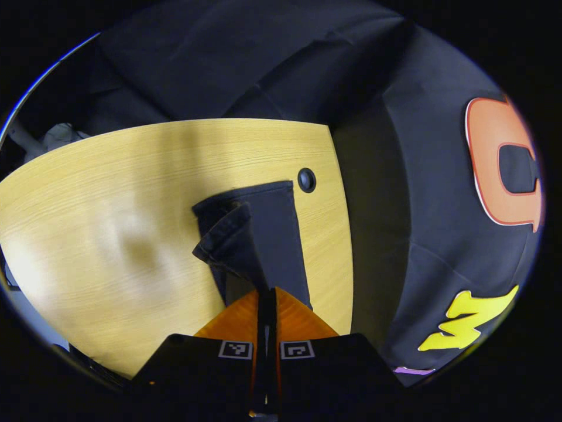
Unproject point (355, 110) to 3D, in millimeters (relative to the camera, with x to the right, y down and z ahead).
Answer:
(161, -242, 323)

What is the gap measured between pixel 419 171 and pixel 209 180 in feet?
1.138

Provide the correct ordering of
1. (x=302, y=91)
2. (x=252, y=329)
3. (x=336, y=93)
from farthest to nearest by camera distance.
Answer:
(x=302, y=91) → (x=336, y=93) → (x=252, y=329)

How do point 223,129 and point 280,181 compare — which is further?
point 280,181

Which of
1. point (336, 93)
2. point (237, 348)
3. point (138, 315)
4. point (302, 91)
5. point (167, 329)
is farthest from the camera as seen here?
point (302, 91)

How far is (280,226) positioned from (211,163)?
0.156 m

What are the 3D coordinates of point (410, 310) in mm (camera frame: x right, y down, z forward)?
(337, 283, 327)

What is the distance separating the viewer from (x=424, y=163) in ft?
0.823

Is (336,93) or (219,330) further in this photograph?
(336,93)

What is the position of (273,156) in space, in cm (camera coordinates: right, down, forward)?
(-1.2, -10.6, 30.6)

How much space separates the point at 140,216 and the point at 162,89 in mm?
510

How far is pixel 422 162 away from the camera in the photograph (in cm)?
25.2

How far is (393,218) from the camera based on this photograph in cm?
33.7

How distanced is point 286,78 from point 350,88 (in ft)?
0.568

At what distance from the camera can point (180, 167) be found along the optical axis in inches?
8.16

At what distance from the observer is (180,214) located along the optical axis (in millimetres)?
208

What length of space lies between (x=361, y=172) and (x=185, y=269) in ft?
1.282

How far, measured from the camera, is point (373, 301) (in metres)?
0.443

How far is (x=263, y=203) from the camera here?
28.3 centimetres

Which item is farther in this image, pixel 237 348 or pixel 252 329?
pixel 252 329

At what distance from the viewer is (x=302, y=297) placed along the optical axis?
1.146 ft

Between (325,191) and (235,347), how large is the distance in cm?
37.6

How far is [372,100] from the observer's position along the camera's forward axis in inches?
10.82
